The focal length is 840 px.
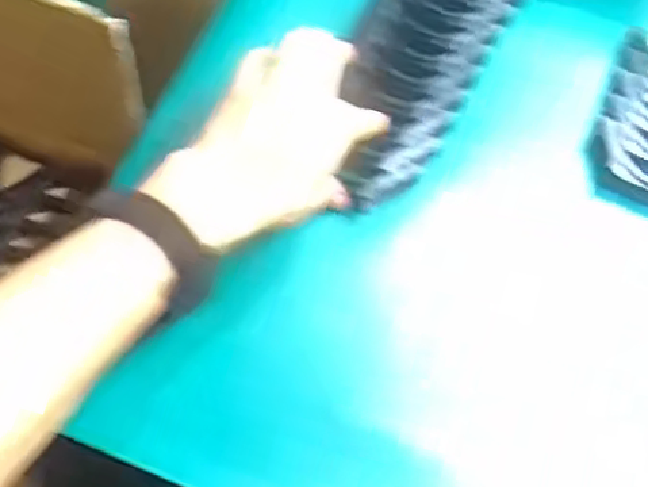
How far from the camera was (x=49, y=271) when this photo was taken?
1.206 feet

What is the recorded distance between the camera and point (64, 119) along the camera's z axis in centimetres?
100.0

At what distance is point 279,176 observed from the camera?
1.502ft

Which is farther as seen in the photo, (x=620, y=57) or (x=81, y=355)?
(x=620, y=57)

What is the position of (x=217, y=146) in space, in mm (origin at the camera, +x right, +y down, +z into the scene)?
(-58, -52, 453)

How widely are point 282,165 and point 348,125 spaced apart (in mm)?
51

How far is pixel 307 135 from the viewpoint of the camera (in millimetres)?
477

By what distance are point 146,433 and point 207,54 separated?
0.258 meters

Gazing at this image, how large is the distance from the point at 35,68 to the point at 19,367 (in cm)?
69.7

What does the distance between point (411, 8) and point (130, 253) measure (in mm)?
312

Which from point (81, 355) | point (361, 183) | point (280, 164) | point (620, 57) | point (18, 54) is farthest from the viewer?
point (18, 54)

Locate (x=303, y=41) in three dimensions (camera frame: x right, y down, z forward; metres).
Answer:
(-0.012, -0.122, 0.504)

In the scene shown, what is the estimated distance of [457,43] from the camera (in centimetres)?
58.7

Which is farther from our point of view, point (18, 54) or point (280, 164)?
point (18, 54)

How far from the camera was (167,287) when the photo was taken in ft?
1.254

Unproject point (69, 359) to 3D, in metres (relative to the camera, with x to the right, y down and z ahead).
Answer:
(-0.106, 0.048, 0.351)

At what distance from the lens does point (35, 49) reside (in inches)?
37.26

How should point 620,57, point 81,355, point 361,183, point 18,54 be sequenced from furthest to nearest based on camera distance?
point 18,54 → point 620,57 → point 361,183 → point 81,355

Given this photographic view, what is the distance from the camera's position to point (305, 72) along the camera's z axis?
19.50 inches

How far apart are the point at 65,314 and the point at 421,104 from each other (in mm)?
294

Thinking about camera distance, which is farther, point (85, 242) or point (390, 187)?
point (390, 187)

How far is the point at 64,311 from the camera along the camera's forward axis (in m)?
0.360
